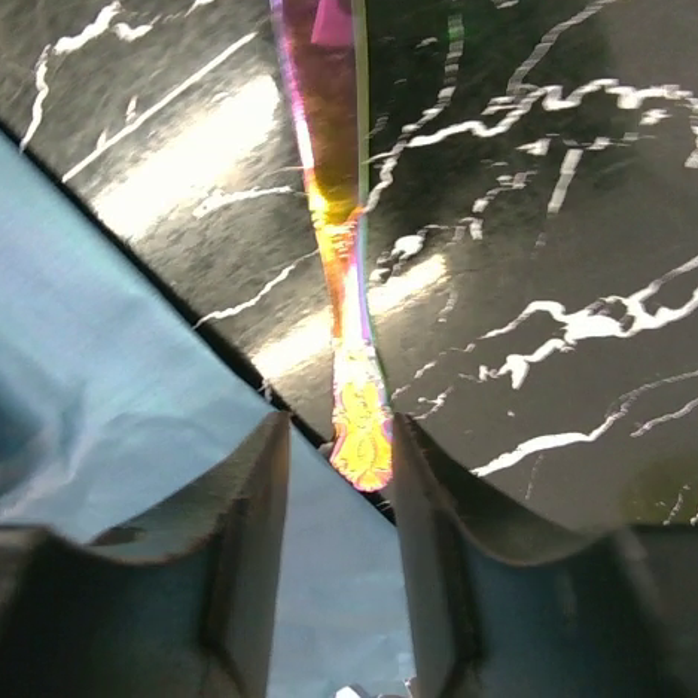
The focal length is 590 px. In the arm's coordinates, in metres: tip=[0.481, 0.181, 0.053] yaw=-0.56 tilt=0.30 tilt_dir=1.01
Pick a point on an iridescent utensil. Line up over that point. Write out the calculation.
Iridescent utensil: at (317, 17)
Where the gripper would land: (339, 335)
Offset right in the image: about -0.004 m
Offset up in the image: about 0.089 m
Image right, in the arm's axes = (cos(yaw), sin(yaw)) = (cos(-0.56), sin(-0.56)) = (0.847, -0.531)
Image up, in the arm's axes = (-sin(yaw), cos(yaw)) = (0.531, 0.847)
Move = offset right * image right + offset up * image up = -0.004 * (0.847, -0.531) + 0.089 * (0.531, 0.847) = (0.044, 0.078) m
New position = tip + move = (0.481, 0.181) + (0.044, 0.078) = (0.525, 0.259) m
Distance to move = sqrt(0.044^2 + 0.078^2) = 0.090 m
Lined up already (within 0.02 m)? 0.090 >= 0.02, so no
